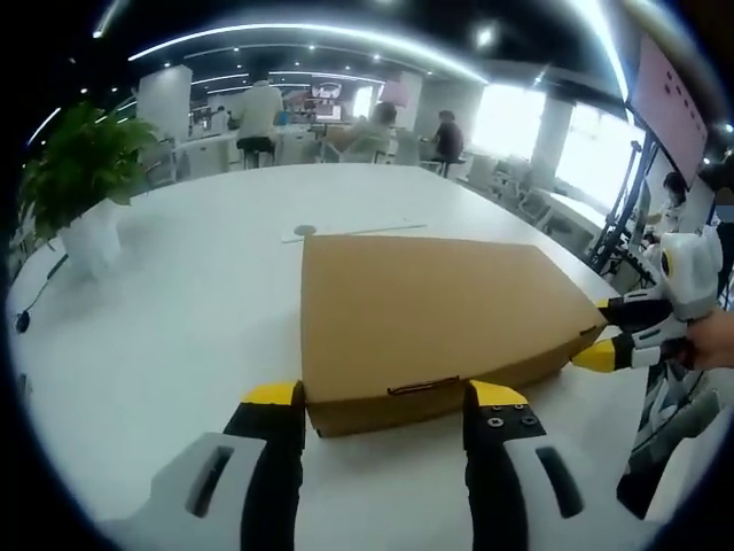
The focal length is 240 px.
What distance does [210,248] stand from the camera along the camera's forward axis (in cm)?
32.8

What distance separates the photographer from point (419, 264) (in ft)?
0.664

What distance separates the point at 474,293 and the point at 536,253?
0.144 meters

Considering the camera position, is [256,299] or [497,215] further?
[497,215]

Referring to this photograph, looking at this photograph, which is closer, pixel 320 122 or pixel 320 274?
pixel 320 274

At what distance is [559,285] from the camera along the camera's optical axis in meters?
0.206

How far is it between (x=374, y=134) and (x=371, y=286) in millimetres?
2378

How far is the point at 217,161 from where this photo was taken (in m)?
2.122

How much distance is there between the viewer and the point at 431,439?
16.7 centimetres

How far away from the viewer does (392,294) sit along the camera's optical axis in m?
0.171

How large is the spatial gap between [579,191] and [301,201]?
4.337m

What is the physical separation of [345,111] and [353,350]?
11.673ft

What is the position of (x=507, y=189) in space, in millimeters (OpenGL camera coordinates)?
(2140, 1504, -3459)

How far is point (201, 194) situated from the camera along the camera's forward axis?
0.518 m

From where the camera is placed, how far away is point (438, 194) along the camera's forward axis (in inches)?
28.74

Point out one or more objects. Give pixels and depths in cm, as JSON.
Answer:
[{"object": "white table", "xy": [172, 310], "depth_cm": 21.7}]

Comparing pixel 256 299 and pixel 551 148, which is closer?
pixel 256 299

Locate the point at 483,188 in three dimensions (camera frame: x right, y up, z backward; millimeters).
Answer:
(1859, 1629, -3848)
